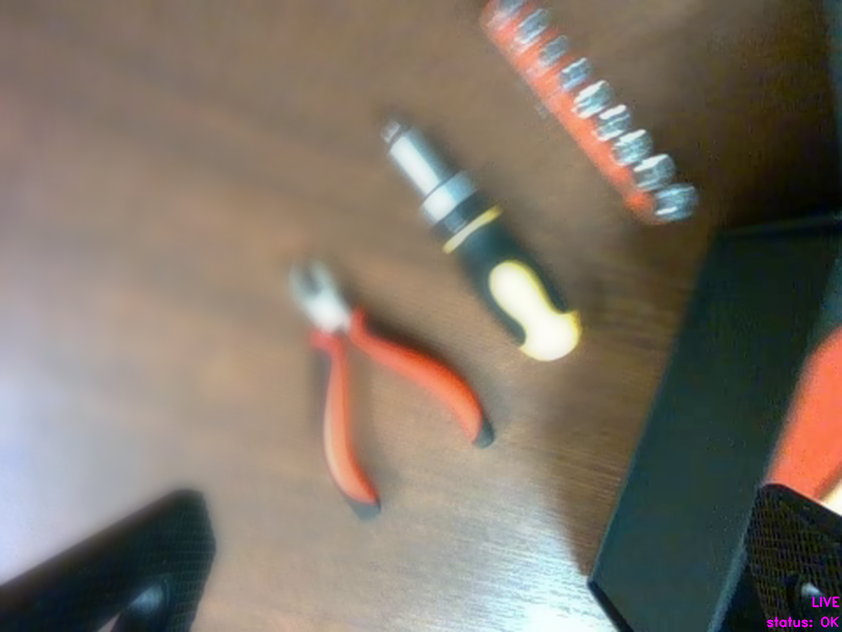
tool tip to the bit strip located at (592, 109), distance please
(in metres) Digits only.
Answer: 0.192
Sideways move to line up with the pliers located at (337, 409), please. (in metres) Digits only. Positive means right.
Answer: -0.059
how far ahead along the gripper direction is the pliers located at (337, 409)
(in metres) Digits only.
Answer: 0.121
